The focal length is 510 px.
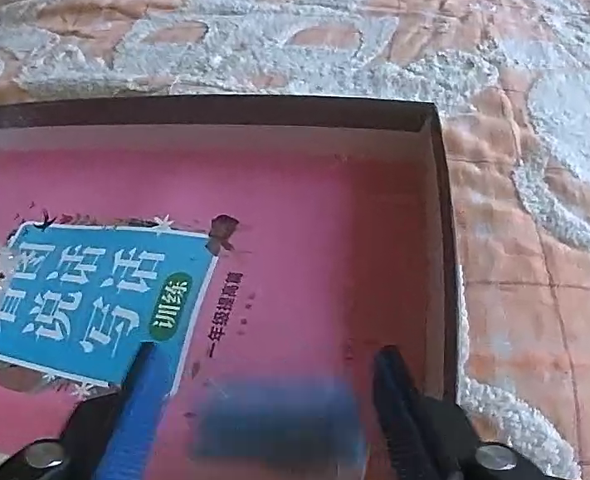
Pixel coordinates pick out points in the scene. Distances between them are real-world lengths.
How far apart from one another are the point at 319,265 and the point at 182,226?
7.1 centimetres

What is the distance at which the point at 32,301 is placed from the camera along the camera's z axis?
218 millimetres

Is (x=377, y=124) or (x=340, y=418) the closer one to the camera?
(x=340, y=418)

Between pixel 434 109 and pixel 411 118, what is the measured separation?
1.3 centimetres

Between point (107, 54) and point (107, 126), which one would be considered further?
point (107, 54)

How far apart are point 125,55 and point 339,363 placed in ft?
1.020

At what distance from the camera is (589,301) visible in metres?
0.198

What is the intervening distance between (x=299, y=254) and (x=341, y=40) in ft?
0.700

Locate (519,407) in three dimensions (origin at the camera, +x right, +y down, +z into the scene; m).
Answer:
(0.085, 0.063, 0.172)

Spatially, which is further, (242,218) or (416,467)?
(242,218)

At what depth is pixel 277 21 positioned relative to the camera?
1.299 feet

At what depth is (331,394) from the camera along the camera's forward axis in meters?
0.183

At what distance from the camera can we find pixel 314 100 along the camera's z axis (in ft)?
0.825

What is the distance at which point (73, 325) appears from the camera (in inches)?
8.23

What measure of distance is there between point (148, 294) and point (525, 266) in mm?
169

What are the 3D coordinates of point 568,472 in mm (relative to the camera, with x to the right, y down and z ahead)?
(100, 84, 151)

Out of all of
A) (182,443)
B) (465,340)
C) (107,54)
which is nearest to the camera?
(182,443)

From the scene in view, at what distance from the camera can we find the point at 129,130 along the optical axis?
279 millimetres

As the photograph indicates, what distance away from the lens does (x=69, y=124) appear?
283 millimetres

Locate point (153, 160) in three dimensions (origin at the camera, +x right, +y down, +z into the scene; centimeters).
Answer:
(-8.0, -4.5, 27.9)

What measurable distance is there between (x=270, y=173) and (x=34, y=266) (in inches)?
5.17

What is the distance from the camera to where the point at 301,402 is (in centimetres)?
18.2

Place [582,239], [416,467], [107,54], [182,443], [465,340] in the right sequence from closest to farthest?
[416,467]
[182,443]
[465,340]
[582,239]
[107,54]
